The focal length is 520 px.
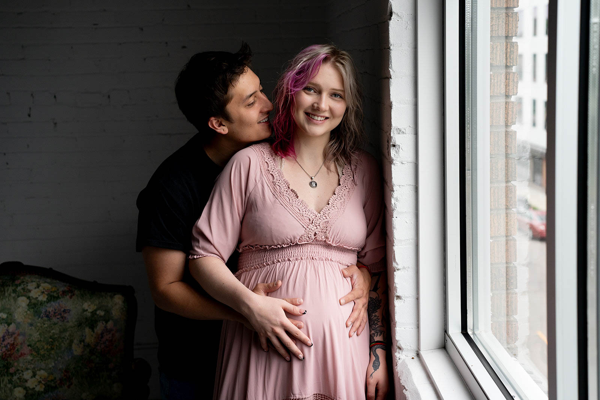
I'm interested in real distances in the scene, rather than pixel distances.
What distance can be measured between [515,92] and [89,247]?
8.64 ft

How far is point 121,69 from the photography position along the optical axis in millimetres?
2934

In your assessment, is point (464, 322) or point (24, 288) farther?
point (24, 288)

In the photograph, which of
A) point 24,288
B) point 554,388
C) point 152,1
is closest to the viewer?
point 554,388

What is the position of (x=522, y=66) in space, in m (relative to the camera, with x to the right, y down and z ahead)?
(0.50, -0.30, 1.18)

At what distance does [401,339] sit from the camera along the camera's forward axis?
1.72m

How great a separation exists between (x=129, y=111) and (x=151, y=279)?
1.48 meters

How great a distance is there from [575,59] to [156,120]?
246 centimetres

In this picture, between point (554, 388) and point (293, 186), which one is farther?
point (293, 186)

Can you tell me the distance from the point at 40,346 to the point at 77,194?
0.97 meters

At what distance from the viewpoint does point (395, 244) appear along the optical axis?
167 cm

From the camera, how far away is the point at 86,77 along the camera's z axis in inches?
115

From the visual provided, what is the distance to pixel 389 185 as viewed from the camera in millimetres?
1689

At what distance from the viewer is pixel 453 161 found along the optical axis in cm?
160

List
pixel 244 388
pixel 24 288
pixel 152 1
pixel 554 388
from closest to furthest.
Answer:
pixel 554 388
pixel 244 388
pixel 24 288
pixel 152 1

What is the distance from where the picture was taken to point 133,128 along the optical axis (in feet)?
9.86

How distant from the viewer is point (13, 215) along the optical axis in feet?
9.96

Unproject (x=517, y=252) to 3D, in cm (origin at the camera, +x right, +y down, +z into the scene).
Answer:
(55, 13, 133)

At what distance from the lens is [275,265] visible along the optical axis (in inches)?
65.3

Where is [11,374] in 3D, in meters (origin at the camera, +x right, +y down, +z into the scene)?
(-1.31, 0.79, 2.38)

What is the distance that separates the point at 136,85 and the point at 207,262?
1.69 meters

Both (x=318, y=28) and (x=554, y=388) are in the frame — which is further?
(x=318, y=28)

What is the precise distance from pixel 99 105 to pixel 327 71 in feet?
5.91
